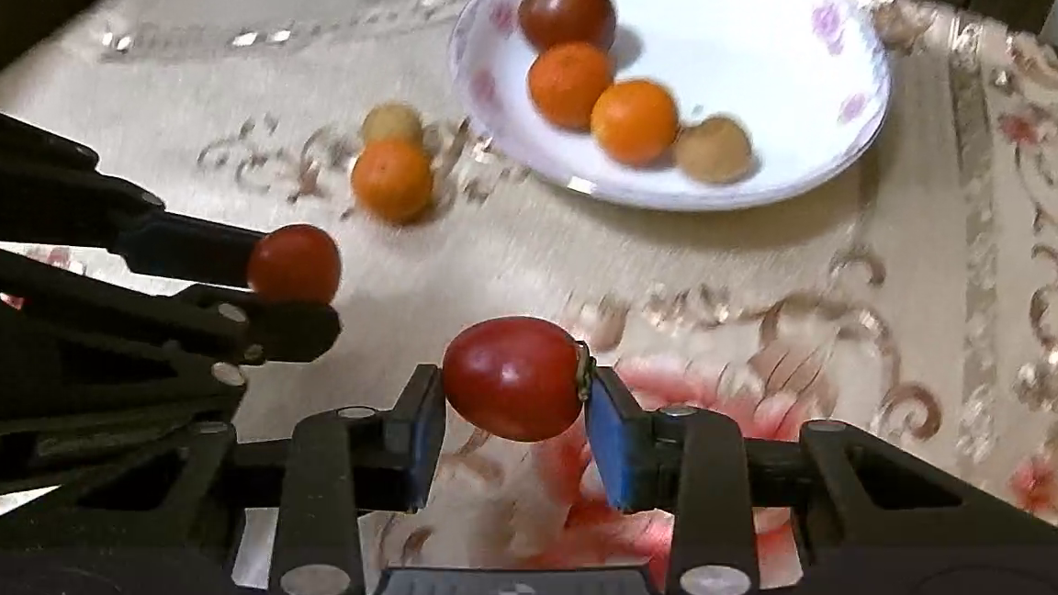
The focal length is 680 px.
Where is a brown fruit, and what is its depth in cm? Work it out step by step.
Position in the image: (713, 152)
Opposite edges: (681, 170), (747, 136)
Size in pixels = sqrt((747 - 681)**2 + (170 - 136)**2) = 74 px
Real size ~ 2.7 cm
Depth = focal length * real size / size in pixels = 680 * 2.7 / 74 = 24.8 cm
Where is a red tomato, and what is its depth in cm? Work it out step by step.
Position in the image: (509, 372)
Opposite edges: (512, 317), (512, 440)
Size in pixels = 440 - 317 = 123 px
Real size ~ 2.5 cm
Depth = focal length * real size / size in pixels = 680 * 2.5 / 123 = 13.8 cm
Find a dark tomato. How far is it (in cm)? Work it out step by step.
Position in the image: (570, 7)
Opposite edges: (519, 10), (614, 9)
Size in pixels = sqrt((614 - 519)**2 + (10 - 9)**2) = 95 px
Real size ~ 4.0 cm
Depth = focal length * real size / size in pixels = 680 * 4.0 / 95 = 28.6 cm
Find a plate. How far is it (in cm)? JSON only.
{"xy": [738, 28], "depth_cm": 29.7}
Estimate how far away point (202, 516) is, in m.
0.065
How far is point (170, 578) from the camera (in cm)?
5.2
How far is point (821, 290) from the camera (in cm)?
22.0
